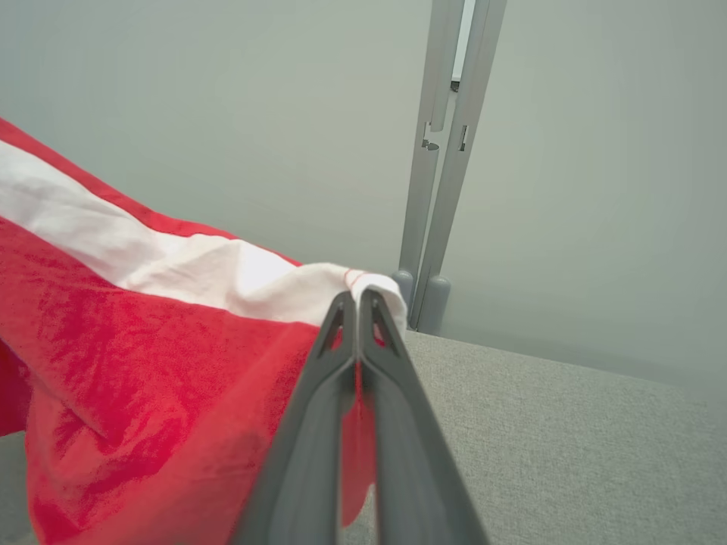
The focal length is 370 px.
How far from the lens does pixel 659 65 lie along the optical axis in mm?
424

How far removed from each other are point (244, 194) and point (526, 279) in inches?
19.98

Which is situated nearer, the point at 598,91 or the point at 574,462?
the point at 574,462

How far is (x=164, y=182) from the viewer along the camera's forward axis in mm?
675

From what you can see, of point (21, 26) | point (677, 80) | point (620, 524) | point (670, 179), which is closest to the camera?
point (620, 524)

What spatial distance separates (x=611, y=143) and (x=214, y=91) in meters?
0.56

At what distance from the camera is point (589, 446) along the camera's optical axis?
320 millimetres

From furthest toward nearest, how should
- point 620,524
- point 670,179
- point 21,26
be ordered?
point 21,26, point 670,179, point 620,524

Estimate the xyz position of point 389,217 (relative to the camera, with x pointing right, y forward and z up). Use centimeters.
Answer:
(4.3, 62.1, 9.1)

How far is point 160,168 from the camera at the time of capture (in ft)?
2.15

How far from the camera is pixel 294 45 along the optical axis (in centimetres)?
49.2

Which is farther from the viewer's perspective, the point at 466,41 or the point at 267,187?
the point at 267,187

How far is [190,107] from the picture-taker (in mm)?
573

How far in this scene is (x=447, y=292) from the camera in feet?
2.26

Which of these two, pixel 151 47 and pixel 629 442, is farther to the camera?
pixel 151 47

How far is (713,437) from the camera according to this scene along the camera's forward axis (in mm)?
339

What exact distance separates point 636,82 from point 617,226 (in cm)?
19.7

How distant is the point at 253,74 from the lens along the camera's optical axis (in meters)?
0.53

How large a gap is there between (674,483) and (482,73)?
18.20 inches

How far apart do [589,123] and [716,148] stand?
0.15 meters

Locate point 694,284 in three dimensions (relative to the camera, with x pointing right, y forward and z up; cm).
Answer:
(50.2, 57.6, -1.9)

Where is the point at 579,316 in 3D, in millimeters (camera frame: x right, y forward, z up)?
(372, 658, -75)

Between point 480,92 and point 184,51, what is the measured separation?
1.390 feet
